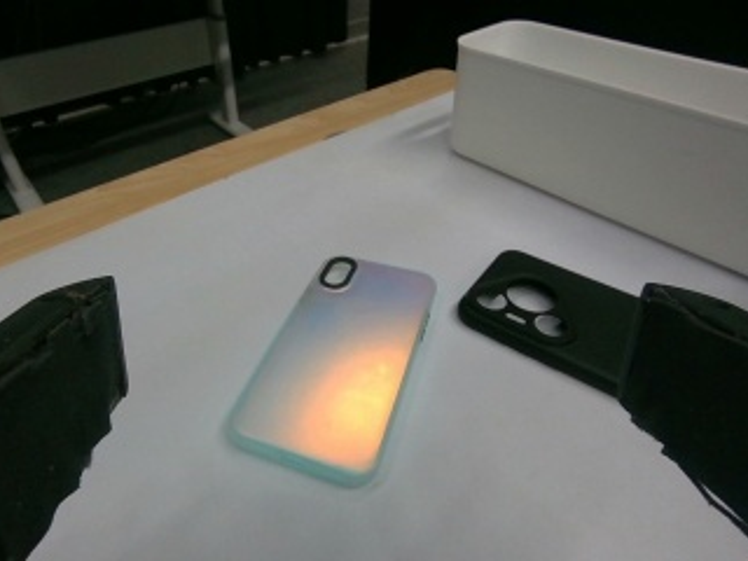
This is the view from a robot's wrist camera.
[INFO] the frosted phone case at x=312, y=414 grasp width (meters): 0.073
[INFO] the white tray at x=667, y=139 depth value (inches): 12.3
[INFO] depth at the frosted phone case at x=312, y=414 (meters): 0.242
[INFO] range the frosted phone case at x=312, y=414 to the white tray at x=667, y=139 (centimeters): 27.7
